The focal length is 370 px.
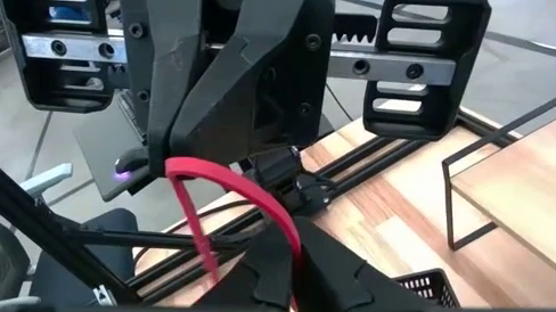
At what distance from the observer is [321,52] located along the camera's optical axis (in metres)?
0.132

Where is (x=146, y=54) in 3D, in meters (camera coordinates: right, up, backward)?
(-0.049, 0.038, -0.135)

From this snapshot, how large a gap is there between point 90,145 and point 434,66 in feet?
3.891

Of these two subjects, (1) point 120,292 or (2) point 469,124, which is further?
(2) point 469,124

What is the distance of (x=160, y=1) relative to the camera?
0.122 metres

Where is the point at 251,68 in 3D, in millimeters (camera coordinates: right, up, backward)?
(-8, 25, -105)

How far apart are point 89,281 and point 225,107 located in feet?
2.044

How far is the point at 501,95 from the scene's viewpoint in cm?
202.1

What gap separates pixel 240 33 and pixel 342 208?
61.7cm

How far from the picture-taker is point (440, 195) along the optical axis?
0.651m

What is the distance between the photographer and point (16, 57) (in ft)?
0.484

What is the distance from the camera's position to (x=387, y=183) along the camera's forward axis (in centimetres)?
71.0

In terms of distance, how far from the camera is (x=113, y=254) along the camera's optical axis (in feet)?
2.538

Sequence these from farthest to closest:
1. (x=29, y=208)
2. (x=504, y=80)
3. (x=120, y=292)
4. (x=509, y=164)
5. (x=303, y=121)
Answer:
(x=504, y=80)
(x=120, y=292)
(x=29, y=208)
(x=509, y=164)
(x=303, y=121)

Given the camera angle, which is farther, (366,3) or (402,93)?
(366,3)

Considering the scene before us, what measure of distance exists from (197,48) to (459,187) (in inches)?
17.44

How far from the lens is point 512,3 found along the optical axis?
264.1 centimetres

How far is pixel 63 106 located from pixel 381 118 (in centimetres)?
14.5

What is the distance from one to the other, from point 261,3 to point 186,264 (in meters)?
0.666

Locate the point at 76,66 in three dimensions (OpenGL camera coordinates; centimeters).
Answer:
(-9.2, 4.1, -16.4)

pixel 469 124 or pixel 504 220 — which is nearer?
pixel 504 220

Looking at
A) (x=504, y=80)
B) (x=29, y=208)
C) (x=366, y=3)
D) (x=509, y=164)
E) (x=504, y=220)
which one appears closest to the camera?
(x=504, y=220)

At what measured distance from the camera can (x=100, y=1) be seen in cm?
15.3
